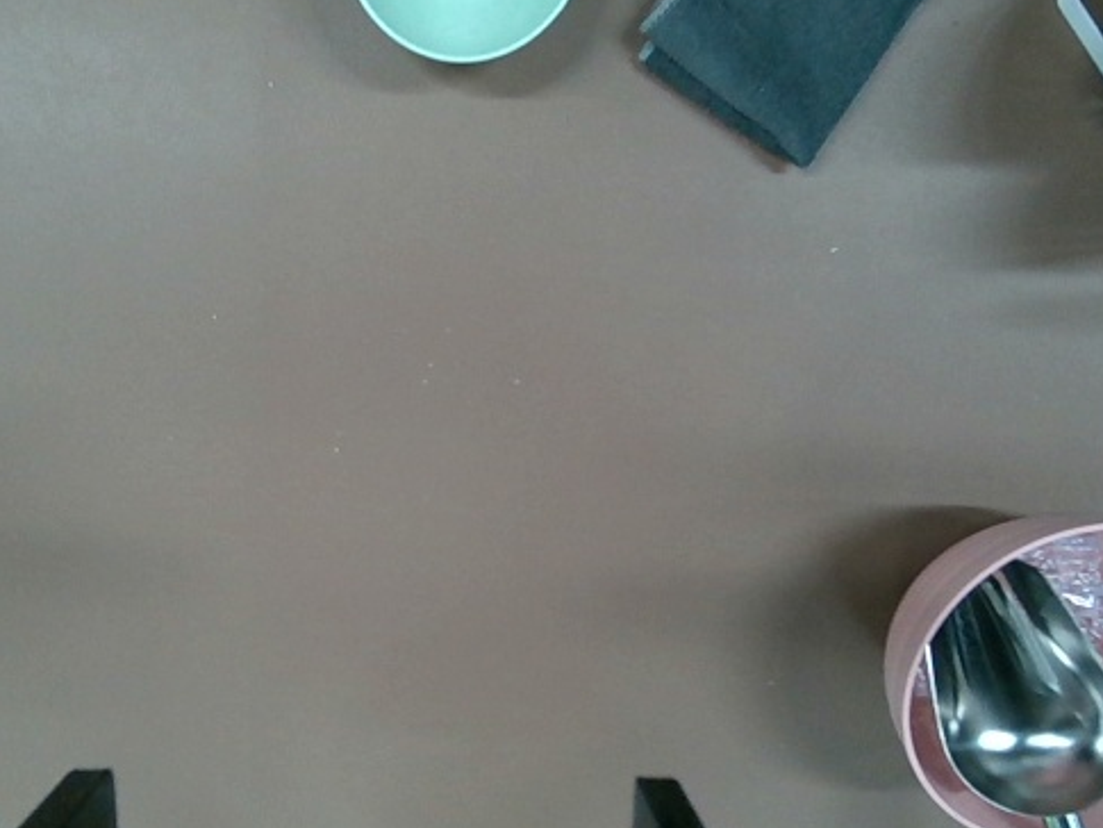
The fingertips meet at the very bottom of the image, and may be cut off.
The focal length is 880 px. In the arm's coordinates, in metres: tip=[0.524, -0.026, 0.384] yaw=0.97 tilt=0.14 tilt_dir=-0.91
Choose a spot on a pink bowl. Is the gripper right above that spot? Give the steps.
Pink bowl: at (1004, 540)
Going straight down, the gripper lands at: (442, 422)
Offset right in the image ≈ 0.301 m
Offset up in the image ≈ -0.051 m
Image right, in the arm's axes = (cos(yaw), sin(yaw)) = (cos(0.97), sin(0.97)) = (0.565, 0.825)
Image up, in the arm's axes = (-sin(yaw), cos(yaw)) = (-0.825, 0.565)
Move = offset right * image right + offset up * image up = 0.301 * (0.565, 0.825) + (-0.051) * (-0.825, 0.565) = (0.212, 0.220) m
Goal = tip + move = (0.524, -0.026) + (0.212, 0.220) = (0.736, 0.194) m
Length of the move = sqrt(0.212^2 + 0.220^2) = 0.306 m
Lined up (within 0.02 m)? 0.306 >= 0.02, so no
